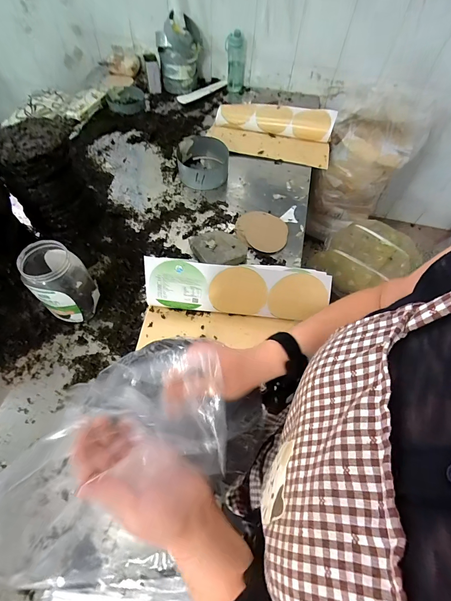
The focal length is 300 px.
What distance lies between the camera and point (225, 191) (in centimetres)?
112.5

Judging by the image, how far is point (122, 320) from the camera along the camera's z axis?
32.50 inches

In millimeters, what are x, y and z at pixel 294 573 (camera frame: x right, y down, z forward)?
(43, 168, 183)

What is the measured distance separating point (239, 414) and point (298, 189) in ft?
3.215

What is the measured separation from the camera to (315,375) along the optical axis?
25.3 cm

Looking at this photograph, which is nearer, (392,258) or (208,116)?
(392,258)

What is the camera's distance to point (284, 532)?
0.205 m

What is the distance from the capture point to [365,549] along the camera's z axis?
163 mm

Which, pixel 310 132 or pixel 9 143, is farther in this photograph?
pixel 310 132

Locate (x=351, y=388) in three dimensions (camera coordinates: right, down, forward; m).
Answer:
(0.093, 0.065, 0.222)

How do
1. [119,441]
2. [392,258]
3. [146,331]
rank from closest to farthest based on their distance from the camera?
[119,441]
[146,331]
[392,258]

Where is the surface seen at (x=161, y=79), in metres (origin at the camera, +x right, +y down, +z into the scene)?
(-0.297, -1.021, 1.407)

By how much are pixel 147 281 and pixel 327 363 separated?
24.26 inches

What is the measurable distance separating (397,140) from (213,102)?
880mm

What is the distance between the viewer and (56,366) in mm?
760

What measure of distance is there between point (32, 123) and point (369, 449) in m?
1.062

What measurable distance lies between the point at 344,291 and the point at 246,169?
60.7 cm

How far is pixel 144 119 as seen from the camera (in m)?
1.316

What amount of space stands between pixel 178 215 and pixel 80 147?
0.548m

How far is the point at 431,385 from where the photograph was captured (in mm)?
183

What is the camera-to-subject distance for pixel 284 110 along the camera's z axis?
125.1 centimetres

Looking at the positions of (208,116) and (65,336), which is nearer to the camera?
(65,336)

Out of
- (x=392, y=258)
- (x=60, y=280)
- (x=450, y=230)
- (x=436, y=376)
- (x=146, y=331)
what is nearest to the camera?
(x=436, y=376)
